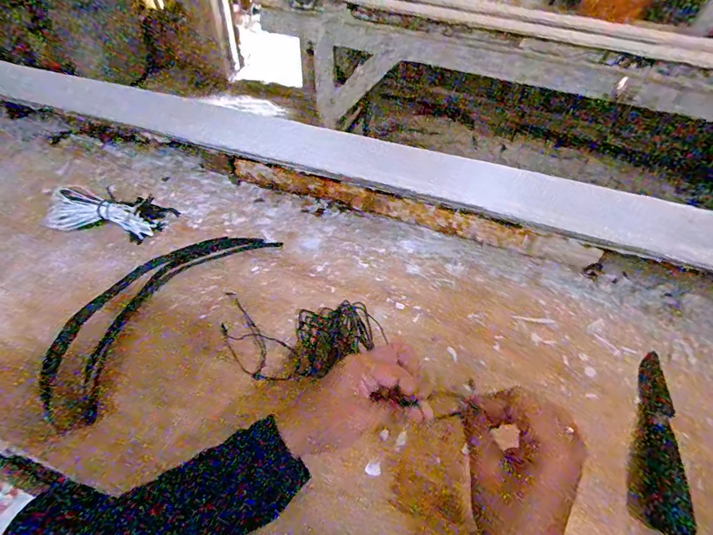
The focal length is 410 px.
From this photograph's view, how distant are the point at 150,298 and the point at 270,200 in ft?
0.796

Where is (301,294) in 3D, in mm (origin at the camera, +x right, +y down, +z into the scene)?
(-70, 34, 520)

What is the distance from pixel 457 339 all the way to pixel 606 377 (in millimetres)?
165

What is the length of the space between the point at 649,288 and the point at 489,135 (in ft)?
3.876

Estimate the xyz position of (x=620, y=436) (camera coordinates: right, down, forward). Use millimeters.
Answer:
(264, 169, 405)

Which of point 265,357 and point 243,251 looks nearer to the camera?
point 265,357

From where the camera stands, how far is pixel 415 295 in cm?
53.1

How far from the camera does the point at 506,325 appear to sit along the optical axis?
1.631ft

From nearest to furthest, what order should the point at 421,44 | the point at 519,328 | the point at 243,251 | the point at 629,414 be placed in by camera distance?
the point at 629,414, the point at 519,328, the point at 243,251, the point at 421,44

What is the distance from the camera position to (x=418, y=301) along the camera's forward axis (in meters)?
0.522

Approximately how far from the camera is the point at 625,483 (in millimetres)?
381

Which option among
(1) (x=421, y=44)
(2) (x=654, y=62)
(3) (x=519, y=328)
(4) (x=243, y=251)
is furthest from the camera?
(1) (x=421, y=44)

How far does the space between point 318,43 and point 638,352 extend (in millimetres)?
1491

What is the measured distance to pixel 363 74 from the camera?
1.522 m

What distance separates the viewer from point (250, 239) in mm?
578

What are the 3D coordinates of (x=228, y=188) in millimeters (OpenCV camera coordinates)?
(-209, -128, 661)

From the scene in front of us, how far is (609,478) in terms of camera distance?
1.273ft

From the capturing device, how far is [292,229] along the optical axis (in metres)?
0.609

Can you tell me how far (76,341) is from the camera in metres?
0.438

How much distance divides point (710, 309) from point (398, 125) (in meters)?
1.293

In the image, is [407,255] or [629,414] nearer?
[629,414]

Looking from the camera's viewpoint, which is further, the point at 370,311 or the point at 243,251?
the point at 243,251

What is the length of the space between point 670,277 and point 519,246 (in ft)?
0.671
